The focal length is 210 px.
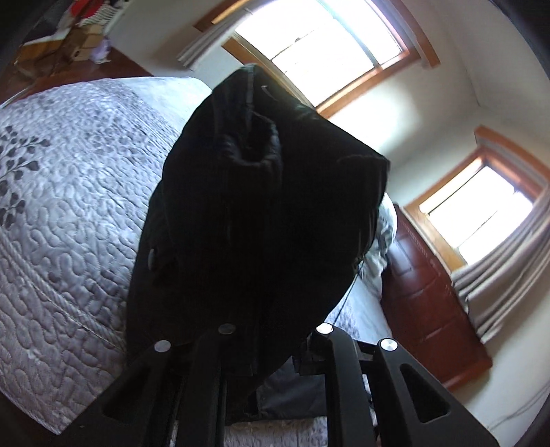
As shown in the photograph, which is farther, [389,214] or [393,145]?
[393,145]

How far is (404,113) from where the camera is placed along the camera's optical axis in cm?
173.9

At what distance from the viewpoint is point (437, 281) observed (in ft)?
3.90

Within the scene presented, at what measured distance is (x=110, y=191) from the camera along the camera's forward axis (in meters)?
0.23

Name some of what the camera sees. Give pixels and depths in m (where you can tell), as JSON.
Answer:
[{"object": "pants", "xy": [261, 206]}, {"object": "window", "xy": [481, 213]}, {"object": "dark wooden dresser", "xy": [429, 292], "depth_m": 1.184}]

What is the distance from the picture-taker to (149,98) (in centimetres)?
49.1

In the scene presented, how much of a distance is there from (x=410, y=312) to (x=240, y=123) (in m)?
1.60

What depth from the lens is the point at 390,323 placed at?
1231 millimetres

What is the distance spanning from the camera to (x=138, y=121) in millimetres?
385

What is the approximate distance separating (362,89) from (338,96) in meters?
0.27

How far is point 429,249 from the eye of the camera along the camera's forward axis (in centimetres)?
132.9

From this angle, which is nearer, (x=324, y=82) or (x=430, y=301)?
(x=430, y=301)

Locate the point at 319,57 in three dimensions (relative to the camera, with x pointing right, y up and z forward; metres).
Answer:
(0.438, 1.698, 1.482)

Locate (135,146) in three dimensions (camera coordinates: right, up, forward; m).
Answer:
(-0.279, 0.174, 0.332)

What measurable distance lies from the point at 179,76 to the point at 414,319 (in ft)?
7.24

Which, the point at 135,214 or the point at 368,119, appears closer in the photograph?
the point at 135,214

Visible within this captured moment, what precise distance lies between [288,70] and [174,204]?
7.007ft

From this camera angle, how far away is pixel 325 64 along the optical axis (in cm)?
153.0
